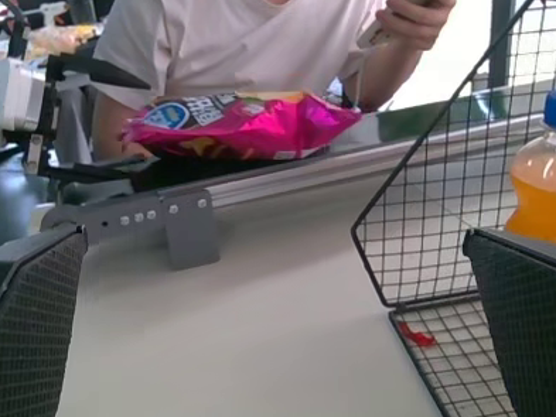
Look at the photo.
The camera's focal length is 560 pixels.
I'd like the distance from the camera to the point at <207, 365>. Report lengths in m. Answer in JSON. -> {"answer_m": 0.359}
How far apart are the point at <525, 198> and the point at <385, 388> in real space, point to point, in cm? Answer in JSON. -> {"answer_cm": 13.2}
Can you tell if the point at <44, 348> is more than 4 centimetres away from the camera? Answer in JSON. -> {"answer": true}
